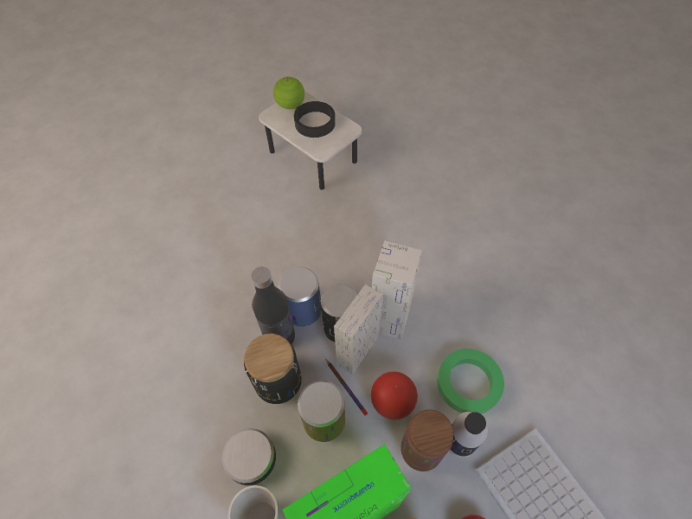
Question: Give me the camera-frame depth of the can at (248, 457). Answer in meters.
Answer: approximately 0.808 meters

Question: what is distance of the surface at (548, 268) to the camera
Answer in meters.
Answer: approximately 1.035 meters

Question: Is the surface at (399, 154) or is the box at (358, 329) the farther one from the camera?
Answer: the surface at (399, 154)

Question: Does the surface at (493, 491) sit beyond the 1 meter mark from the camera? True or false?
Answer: false

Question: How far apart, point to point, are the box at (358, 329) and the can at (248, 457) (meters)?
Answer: approximately 0.279 meters

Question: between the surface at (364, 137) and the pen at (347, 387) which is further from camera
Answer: the surface at (364, 137)

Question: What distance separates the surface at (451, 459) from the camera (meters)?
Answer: approximately 0.835 meters

